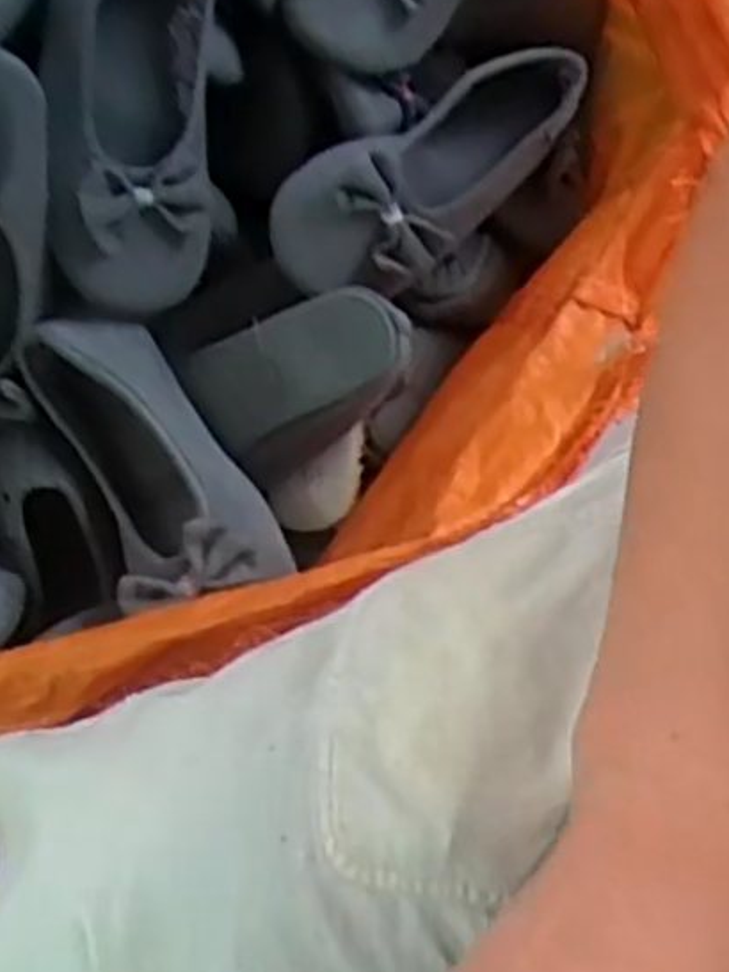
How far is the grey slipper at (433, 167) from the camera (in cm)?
70.4
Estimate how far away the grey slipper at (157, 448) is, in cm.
63.2
